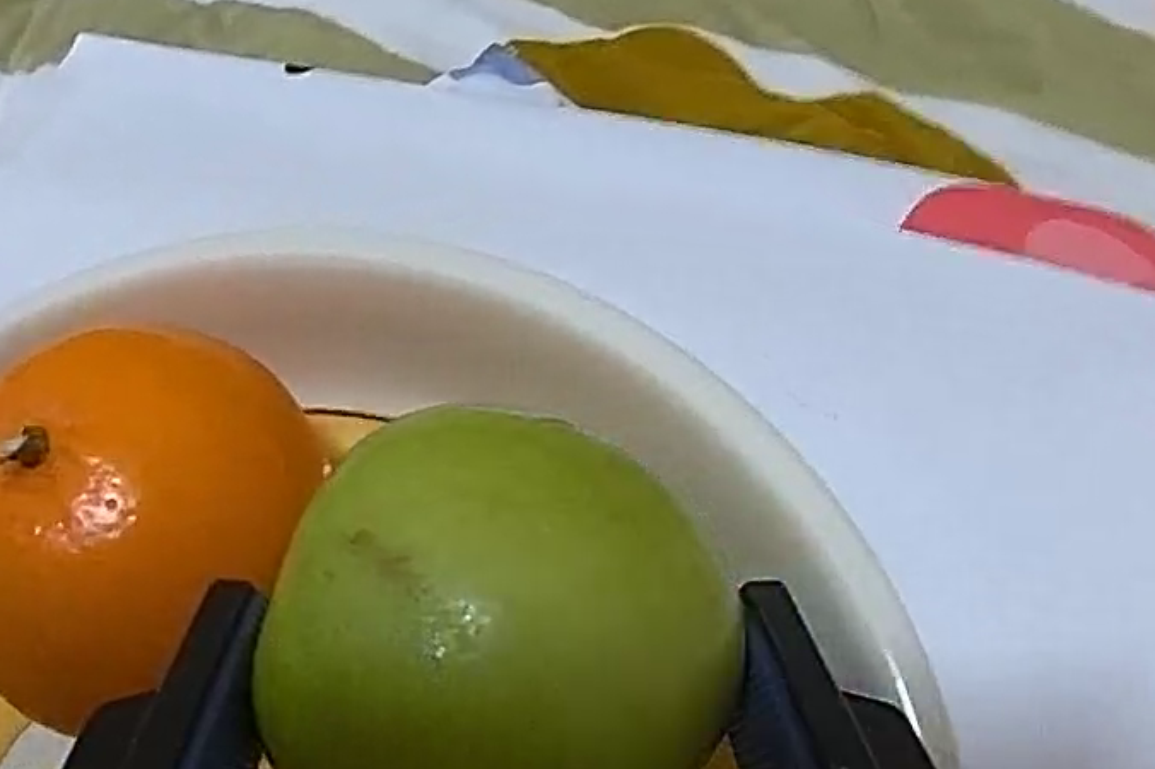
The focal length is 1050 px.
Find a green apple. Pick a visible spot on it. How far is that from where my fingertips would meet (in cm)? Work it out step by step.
Where the fingertips would meet: at (495, 631), depth ≈ 12.9 cm
Green apple: at (499, 650), depth ≈ 9.1 cm
Forward = object depth - fingertip depth = 9.1 - 12.9 = -3.8 cm
Right of the fingertips ≈ 0.0 cm
Down from the fingertips ≈ -0.9 cm
Total distance = √(forward² + right² + down²) = √((-3.8)² + 0.0² + (-0.9)²) = 3.9 cm
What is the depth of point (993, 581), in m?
0.15
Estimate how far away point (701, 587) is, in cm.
10.0
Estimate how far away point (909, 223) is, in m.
0.19
